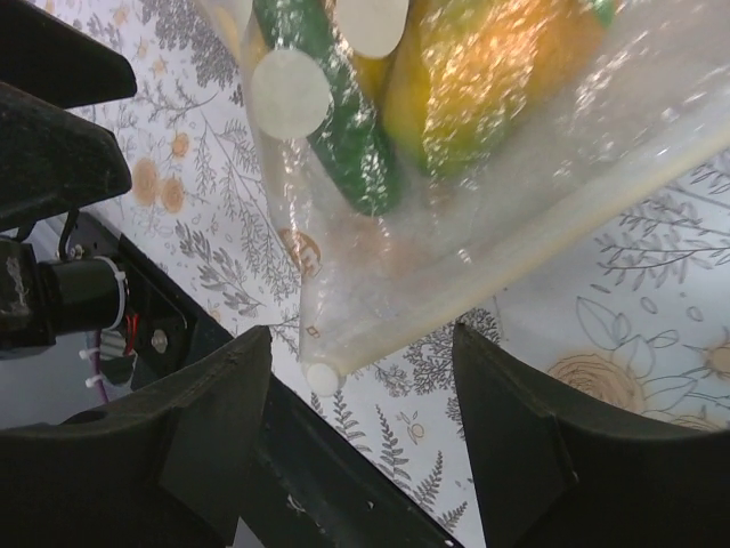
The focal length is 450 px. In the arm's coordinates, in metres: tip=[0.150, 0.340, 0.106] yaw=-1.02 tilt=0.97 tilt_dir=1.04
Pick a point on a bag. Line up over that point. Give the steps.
Bag: at (445, 142)
Where the gripper would land: (396, 327)
Offset right in the image ≈ 0.024 m
Offset up in the image ≈ 0.063 m
Image right, in the arm's axes = (cos(yaw), sin(yaw)) = (cos(-1.02), sin(-1.02)) = (0.523, -0.852)
Image up, in the arm's axes = (-sin(yaw), cos(yaw)) = (0.852, 0.523)
Move = offset right × image right + offset up × image up = 0.024 × (0.523, -0.852) + 0.063 × (0.852, 0.523) = (0.066, 0.013) m
Goal = tip + move = (0.150, 0.340) + (0.066, 0.013) = (0.216, 0.353) m
Length of the move = √(0.066² + 0.013²) = 0.067 m
Lined up already (within 0.02 m)? 0.067 ≥ 0.02, so no
